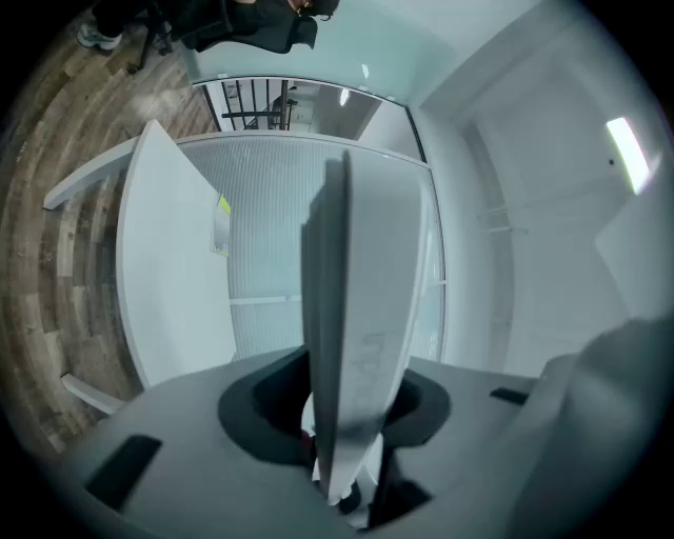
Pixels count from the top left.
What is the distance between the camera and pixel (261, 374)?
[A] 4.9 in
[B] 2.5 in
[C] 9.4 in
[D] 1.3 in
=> [B]
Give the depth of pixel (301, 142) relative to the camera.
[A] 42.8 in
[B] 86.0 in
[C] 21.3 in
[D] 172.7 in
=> [C]
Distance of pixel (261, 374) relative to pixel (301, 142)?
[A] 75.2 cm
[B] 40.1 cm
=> [A]
